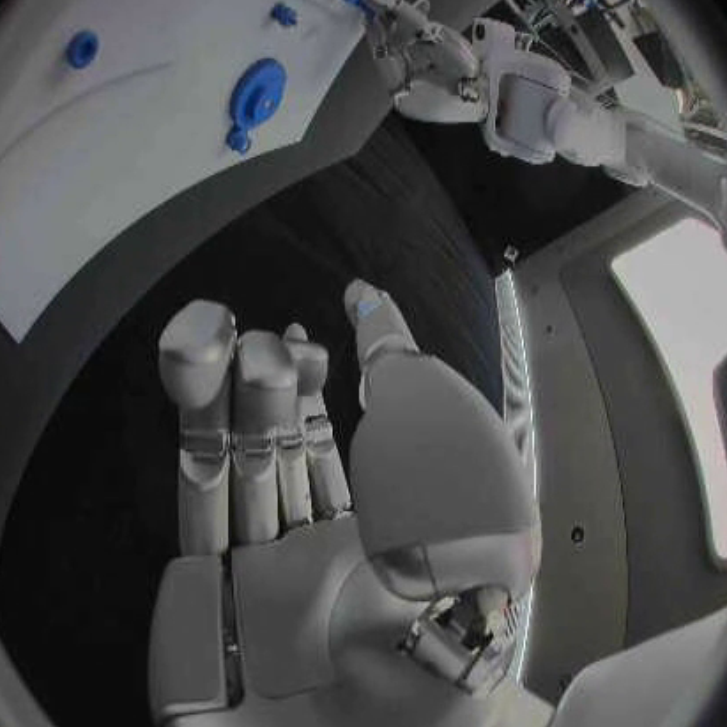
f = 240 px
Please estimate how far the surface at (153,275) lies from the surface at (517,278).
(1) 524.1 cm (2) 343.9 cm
2
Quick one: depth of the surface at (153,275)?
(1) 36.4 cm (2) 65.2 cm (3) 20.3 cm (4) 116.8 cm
3
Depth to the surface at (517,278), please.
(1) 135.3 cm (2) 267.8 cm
2
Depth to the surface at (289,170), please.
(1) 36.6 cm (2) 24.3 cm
1
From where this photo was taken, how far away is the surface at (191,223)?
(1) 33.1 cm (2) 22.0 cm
2
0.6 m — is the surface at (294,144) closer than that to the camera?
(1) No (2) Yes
2
